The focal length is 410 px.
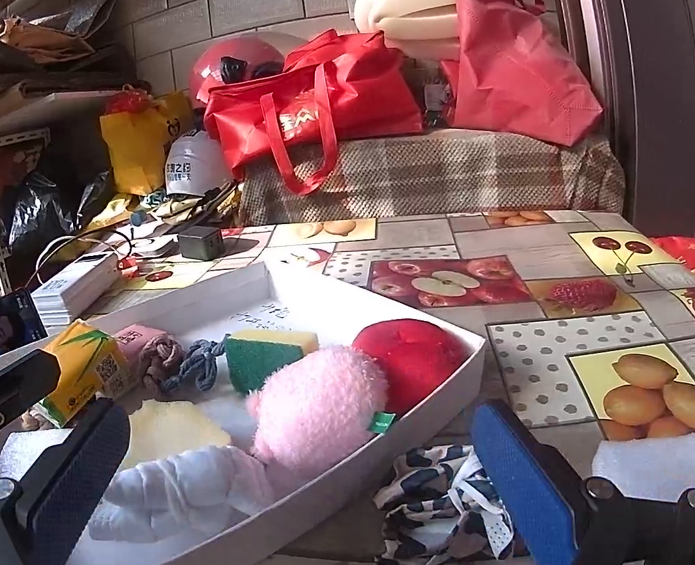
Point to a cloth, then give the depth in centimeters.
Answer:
(445, 508), 15.0 centimeters

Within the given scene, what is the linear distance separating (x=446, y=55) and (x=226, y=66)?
0.47 metres

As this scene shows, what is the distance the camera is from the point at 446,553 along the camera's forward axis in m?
0.14

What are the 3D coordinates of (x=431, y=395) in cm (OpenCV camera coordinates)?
(4.3, 5.6, 19.7)

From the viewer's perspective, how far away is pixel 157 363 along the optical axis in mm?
255

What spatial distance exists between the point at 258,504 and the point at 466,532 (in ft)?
0.28

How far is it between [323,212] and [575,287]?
19.83 inches

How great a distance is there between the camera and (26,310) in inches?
12.24

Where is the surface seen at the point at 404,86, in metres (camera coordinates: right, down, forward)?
(0.112, -0.360, 0.692)

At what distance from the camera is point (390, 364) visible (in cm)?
21.5

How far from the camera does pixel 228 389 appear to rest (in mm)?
271

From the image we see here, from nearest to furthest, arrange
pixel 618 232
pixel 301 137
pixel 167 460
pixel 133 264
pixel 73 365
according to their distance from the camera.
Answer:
pixel 167 460 → pixel 73 365 → pixel 618 232 → pixel 133 264 → pixel 301 137

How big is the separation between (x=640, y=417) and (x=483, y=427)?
181mm

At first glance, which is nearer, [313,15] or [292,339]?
[292,339]

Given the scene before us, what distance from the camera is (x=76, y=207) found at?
88.2 cm

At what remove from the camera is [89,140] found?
980 millimetres

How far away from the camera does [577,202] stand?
2.039ft

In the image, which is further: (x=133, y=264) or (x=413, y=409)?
(x=133, y=264)
